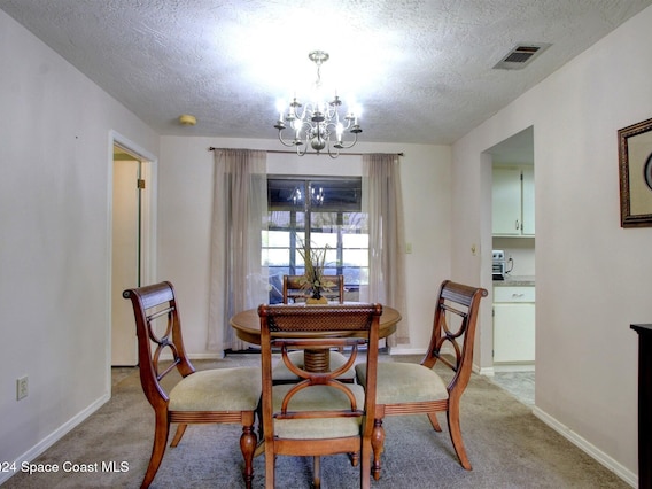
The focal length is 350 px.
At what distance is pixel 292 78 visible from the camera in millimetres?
2463

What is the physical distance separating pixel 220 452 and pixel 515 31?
292 centimetres

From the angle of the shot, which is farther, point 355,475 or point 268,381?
point 355,475

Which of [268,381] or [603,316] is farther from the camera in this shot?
[603,316]

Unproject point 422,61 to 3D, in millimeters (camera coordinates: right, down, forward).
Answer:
(625, -1176, 2193)

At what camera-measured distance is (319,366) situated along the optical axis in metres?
1.96

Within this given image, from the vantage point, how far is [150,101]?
2.95 metres

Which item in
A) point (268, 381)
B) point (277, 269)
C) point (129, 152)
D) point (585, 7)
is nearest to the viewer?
point (268, 381)

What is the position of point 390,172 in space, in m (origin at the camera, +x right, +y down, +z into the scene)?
(0.74, -0.82, 3.91)

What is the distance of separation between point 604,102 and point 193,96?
111 inches

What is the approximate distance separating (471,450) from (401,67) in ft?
7.97

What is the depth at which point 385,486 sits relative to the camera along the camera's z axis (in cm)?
170

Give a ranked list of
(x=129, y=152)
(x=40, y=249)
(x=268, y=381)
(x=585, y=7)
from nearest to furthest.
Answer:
(x=268, y=381) < (x=585, y=7) < (x=40, y=249) < (x=129, y=152)

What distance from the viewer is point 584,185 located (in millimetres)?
2046

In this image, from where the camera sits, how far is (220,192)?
3.81 meters

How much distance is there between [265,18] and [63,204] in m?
1.73

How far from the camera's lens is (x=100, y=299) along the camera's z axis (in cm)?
271

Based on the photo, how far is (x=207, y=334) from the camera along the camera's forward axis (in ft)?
12.4

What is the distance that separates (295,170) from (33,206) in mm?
2402

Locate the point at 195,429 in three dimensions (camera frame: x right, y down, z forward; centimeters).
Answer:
(-85, 121, 230)

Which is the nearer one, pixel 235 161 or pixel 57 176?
pixel 57 176

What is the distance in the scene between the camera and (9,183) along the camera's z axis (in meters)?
1.90

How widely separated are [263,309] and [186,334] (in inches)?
117
